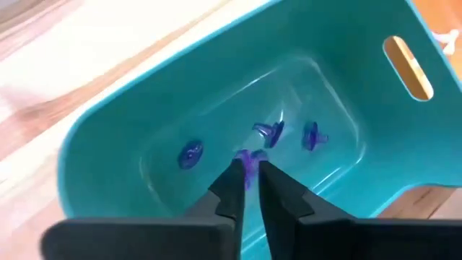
- If the image's left-right axis were kept as is, which side of the tiny purple trinket at (313, 137) would the small purple trinket at (190, 155) be on: right or left?
[1] left [2] right
- 1
- Approaching the small purple trinket at (190, 155) to sweep it over to the tiny purple trinket at (313, 137): come at it from the left or right, in camera terms?
[1] right [2] left
- 2
